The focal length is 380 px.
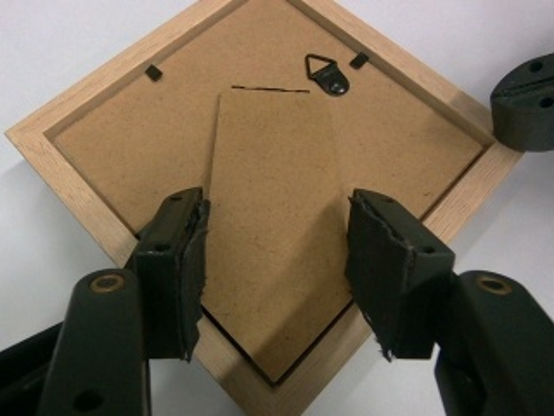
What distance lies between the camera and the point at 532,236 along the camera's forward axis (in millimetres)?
148

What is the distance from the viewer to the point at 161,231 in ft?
0.244

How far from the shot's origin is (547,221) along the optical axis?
15.1cm

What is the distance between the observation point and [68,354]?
4.9 cm

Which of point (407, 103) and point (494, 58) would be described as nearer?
point (407, 103)

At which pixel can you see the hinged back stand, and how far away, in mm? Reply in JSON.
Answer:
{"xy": [274, 200], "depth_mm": 110}

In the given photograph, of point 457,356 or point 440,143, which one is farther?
point 440,143

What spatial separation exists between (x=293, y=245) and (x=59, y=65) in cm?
13.7

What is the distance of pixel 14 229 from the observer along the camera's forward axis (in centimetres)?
13.1

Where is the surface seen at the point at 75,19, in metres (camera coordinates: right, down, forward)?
(-0.096, -0.089, 0.169)

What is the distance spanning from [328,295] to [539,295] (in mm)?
87

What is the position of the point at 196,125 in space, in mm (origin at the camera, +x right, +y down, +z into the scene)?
(-27, -27, 122)

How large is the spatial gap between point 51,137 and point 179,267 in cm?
8.0

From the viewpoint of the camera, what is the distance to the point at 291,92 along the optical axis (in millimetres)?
128

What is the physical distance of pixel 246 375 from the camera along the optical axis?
93mm

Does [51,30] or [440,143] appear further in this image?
[51,30]

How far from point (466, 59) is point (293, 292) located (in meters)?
0.143

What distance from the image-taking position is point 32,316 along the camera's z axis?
0.396 feet
